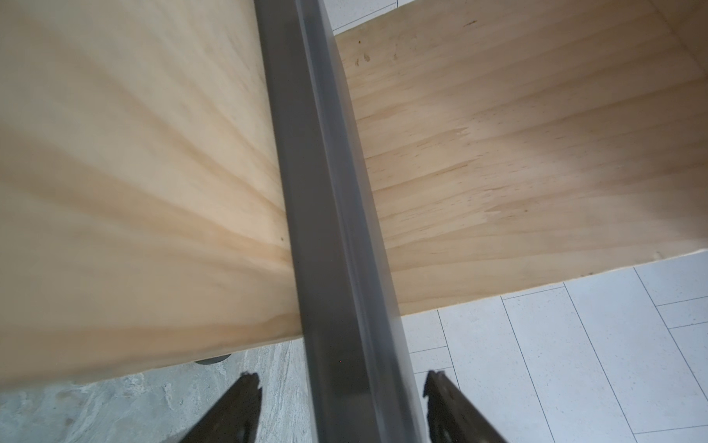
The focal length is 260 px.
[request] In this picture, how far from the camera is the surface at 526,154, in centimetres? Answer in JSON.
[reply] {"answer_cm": 13.6}
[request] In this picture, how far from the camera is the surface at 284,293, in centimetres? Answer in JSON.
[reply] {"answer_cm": 10.0}
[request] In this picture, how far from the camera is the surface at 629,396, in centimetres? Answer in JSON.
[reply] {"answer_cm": 46.2}
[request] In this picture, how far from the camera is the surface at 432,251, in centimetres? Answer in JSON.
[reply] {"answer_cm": 13.6}
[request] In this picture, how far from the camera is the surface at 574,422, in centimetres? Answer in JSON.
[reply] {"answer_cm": 46.7}
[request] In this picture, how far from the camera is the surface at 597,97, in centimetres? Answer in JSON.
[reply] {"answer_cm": 13.4}
